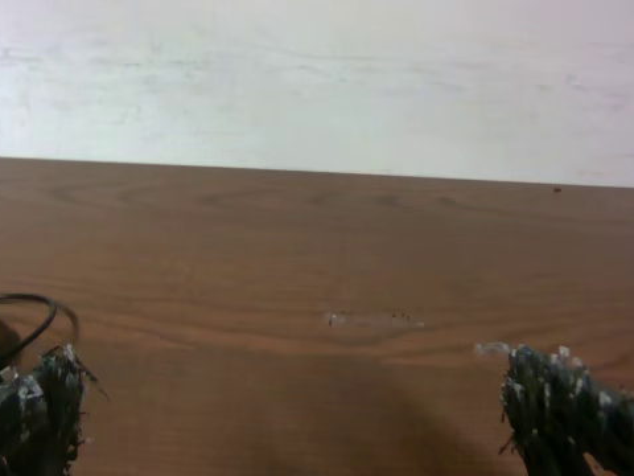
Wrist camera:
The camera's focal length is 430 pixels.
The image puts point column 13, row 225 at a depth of 445mm.
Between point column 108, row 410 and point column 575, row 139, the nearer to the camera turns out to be point column 108, row 410.
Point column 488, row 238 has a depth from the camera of 490mm.
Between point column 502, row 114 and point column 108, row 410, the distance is 558mm.
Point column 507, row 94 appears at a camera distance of 564mm.
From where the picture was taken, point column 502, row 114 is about 577mm away.
